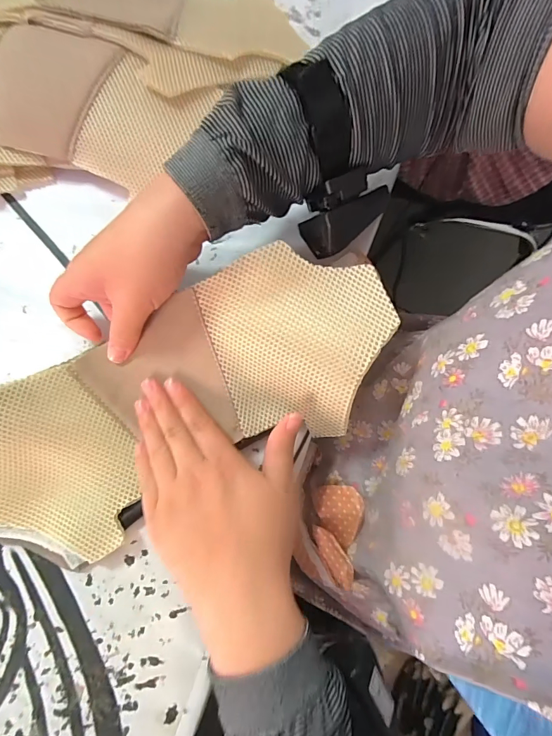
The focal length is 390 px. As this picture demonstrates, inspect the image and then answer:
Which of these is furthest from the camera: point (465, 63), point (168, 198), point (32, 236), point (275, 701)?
point (32, 236)

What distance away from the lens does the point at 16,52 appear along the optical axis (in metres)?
0.35

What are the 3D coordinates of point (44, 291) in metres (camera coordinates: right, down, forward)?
(-0.195, -0.063, 0.326)

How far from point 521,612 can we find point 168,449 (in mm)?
219

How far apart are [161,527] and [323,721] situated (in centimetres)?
14.1

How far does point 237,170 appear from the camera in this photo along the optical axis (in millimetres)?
243

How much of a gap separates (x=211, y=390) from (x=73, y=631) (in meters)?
0.20

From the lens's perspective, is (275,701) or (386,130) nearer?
(275,701)

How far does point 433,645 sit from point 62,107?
1.564 ft

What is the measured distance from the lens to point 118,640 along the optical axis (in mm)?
261

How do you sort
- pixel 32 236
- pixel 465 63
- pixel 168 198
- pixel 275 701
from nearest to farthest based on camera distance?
pixel 275 701
pixel 168 198
pixel 465 63
pixel 32 236

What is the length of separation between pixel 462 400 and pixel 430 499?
61 mm

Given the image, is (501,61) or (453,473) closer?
(453,473)

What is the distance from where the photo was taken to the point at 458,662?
0.18 metres

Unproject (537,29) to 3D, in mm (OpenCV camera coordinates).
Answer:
(148, -189, 242)

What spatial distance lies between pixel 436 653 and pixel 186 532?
6.10 inches

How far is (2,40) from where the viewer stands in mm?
350

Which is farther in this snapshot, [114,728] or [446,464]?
[114,728]

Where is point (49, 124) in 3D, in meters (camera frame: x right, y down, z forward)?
(-0.191, -0.203, 0.342)

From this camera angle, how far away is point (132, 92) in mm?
332

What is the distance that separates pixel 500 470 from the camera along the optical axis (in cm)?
19.4

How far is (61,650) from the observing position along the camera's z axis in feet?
0.85

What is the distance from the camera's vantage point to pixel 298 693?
192mm
